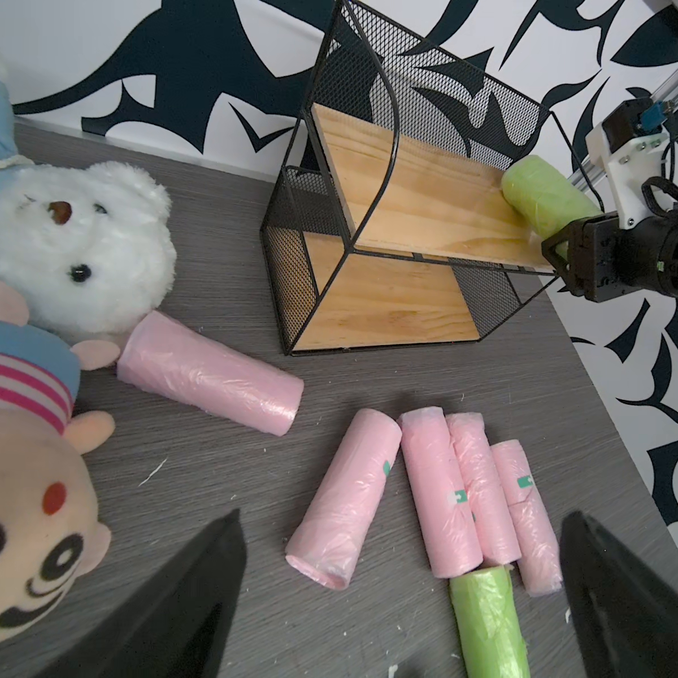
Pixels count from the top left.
- the lone pink roll at (x=209, y=373) left-right relation to gripper: left
- gripper-frame offset to the bear at (x=78, y=235): 8.1 inches to the left, 1.0 inches up and 7.2 inches forward
- the lone pink roll at (x=209, y=373) approach-axis distance ahead of gripper: 7.5 inches
